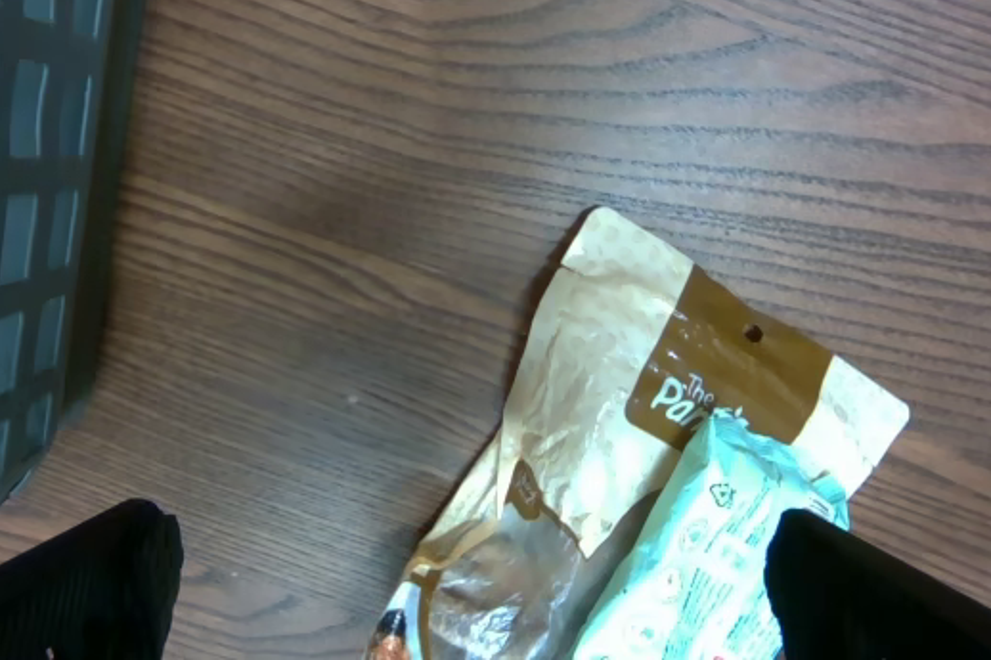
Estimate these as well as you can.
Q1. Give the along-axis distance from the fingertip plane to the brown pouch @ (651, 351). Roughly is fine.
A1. 5 inches

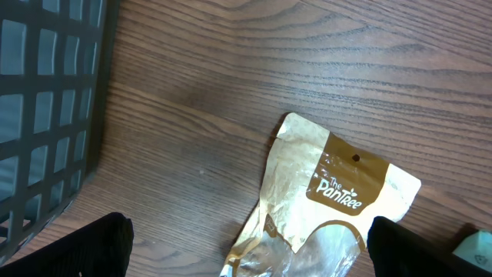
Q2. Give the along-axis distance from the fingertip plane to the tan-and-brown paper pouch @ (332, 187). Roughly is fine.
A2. 4 inches

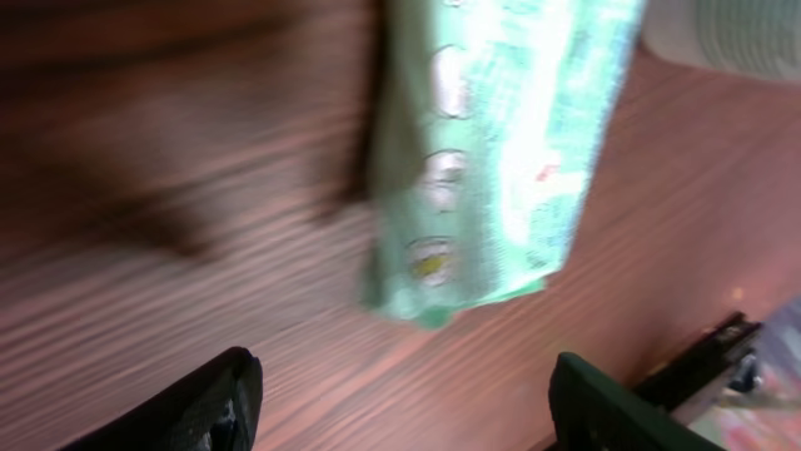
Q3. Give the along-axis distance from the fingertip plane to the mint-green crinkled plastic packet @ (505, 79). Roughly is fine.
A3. 1 inch

